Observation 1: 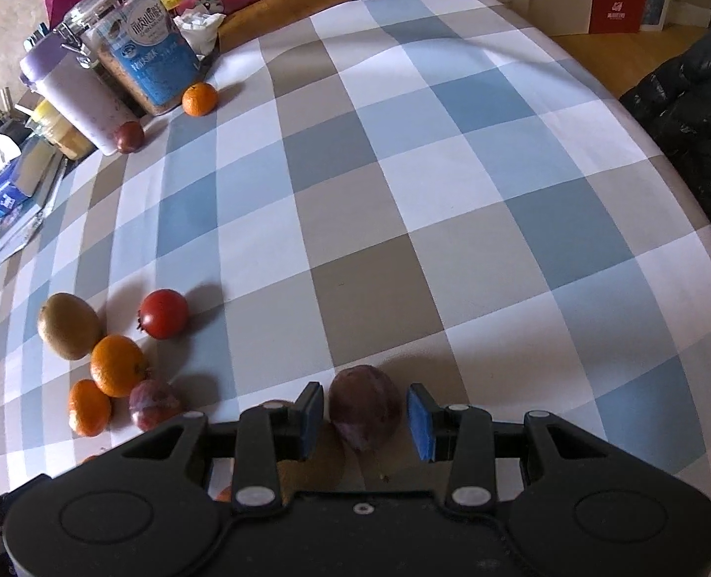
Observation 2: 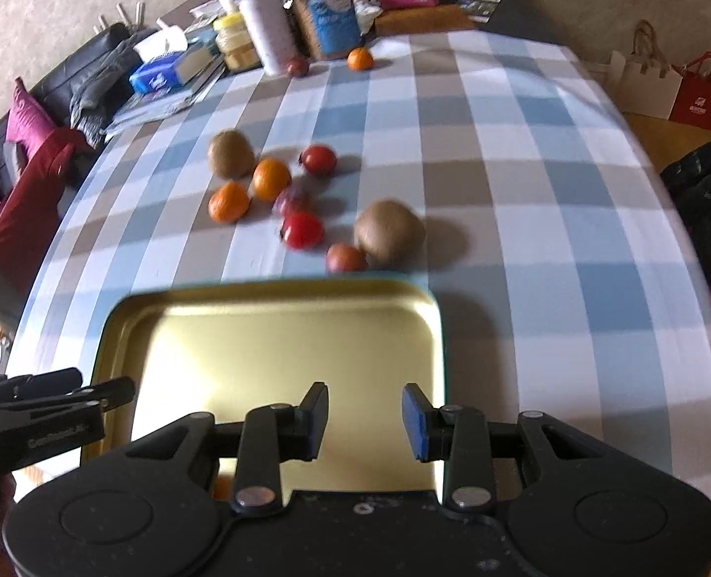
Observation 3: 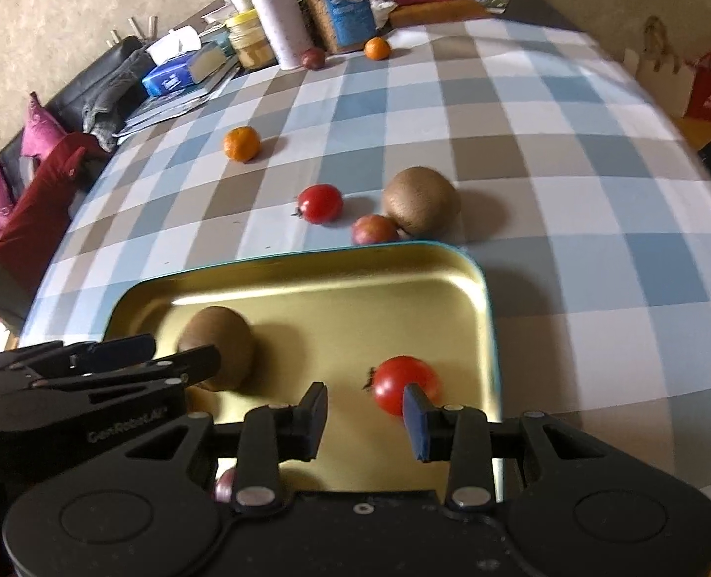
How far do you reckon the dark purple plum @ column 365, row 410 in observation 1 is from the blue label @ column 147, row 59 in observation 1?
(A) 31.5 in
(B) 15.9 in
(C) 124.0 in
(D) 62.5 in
B
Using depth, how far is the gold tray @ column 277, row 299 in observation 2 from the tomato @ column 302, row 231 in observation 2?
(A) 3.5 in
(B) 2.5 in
B
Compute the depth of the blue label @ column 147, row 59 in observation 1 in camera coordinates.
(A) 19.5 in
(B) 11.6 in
B
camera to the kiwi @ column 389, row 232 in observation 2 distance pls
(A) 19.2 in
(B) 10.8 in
B
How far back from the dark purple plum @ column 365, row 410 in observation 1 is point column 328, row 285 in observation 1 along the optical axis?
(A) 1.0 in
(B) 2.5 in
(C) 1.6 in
B
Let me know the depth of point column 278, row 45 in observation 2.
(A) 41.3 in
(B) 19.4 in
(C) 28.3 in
B
